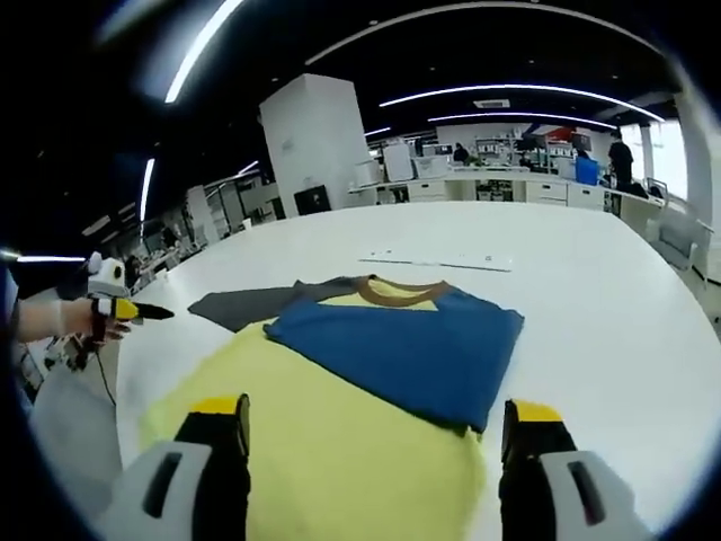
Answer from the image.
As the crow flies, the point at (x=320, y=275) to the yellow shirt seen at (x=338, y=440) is 34.0 cm.
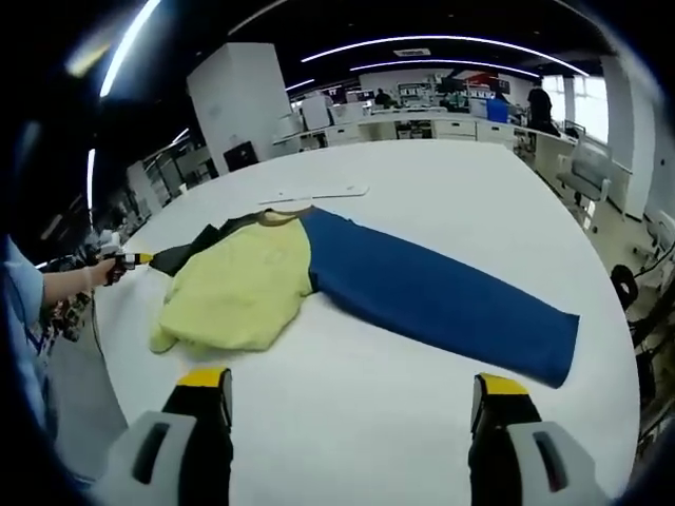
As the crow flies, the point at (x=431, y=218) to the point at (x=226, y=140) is 316.2 cm.
